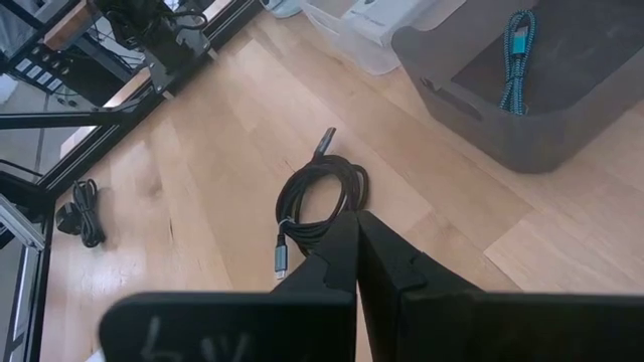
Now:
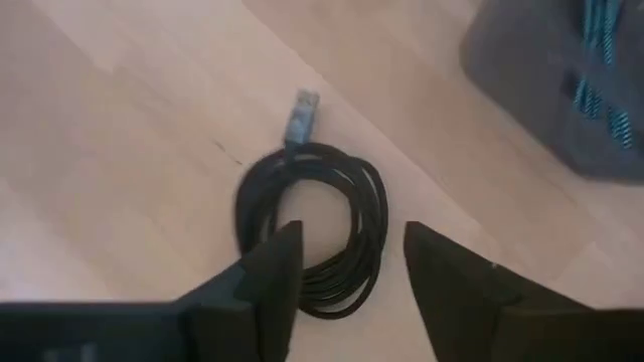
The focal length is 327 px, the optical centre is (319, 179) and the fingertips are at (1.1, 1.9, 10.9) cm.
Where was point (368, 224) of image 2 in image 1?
[350, 201]
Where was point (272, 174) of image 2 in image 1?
[304, 172]
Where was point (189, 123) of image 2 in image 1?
[275, 152]
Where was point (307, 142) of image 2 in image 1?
[327, 153]
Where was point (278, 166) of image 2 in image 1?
[308, 167]
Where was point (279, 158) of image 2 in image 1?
[309, 162]
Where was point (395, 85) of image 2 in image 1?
[384, 125]
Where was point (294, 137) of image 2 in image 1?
[318, 149]
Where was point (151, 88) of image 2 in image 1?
[263, 137]
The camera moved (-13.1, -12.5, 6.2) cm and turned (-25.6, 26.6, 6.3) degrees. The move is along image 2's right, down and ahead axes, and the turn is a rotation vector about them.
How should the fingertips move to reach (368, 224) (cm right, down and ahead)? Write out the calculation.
Match in image 1: (350, 201)
Lens distortion: small
Without the rotation = (350, 201) rotated by (25.6, -26.6, -6.3) degrees = (179, 47)
Parallax in x = 179 - 368 = -189 px
Pixels from centre = 179 - 319 = -140 px
Depth = (focal length × move right - pixels from centre × move ahead) / parallax = (327 × (-13.1) - (-140) × 6.2) / (-189) = (-4283.7 - (-868)) / (-189) = -3415.7 / (-189) = 18.1 cm
Right of the camera = (x - centre x) × depth / focal length = (368 - 319) × 18.1 / 327 = 2.7 cm
Down from the camera = (y - centre y) × depth / focal length = (224 - 179) × 18.1 / 327 = 2.5 cm
From the fingertips = (right, down, depth) - fingertips = (2.7, 2.5, 18.1) - (1.1, 1.9, 10.9) = (1.6, 0.6, 7.2) cm
Would closing now pinch that exact spot? no
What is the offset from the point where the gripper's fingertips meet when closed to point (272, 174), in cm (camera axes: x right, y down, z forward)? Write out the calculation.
Match in image 1: (304, 172)
Lens distortion: small
Without the rotation = (304, 172) rotated by (25.6, -26.6, -6.3) degrees = (109, 9)
Parallax in y = 9 - 174 = -165 px
Pixels from centre = 9 - 179 = -170 px
Depth = (focal length × move down - pixels from centre × move ahead) / parallax = (327 × (-12.5) - (-170) × 6.2) / (-165) = (-4087.5 - (-1054)) / (-165) = -3033.5 / (-165) = 18.4 cm
Right of the camera = (x - centre x) × depth / focal length = (272 - 319) × 18.4 / 327 = -2.6 cm
Down from the camera = (y - centre y) × depth / focal length = (174 - 179) × 18.4 / 327 = -0.3 cm
From the fingertips = (right, down, depth) - fingertips = (-2.6, -0.3, 18.4) - (1.1, 1.9, 10.9) = (-3.7, -2.2, 7.5) cm
Would closing now pinch that exact spot? no
